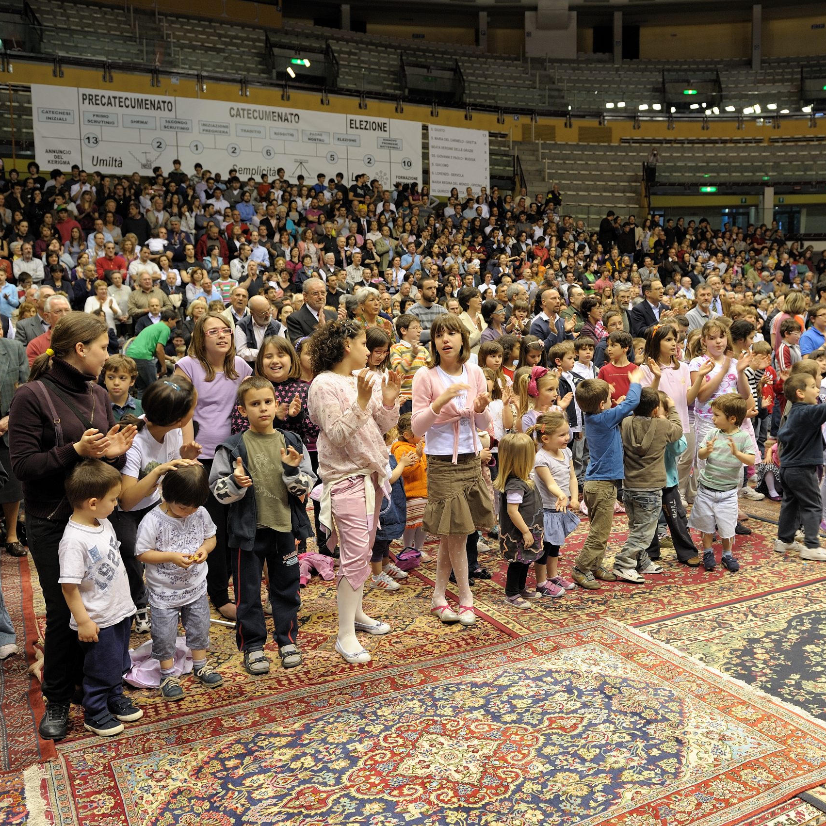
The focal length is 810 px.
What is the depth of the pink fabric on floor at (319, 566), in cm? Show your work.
Edges: (299, 572), (335, 572)
Real span ≈ 23.9 cm
Apparent span = 335 − 299 = 36 px
Distance = focal length × real span ÷ apparent span = 810 × 23.9 ÷ 36 = 537.8 cm
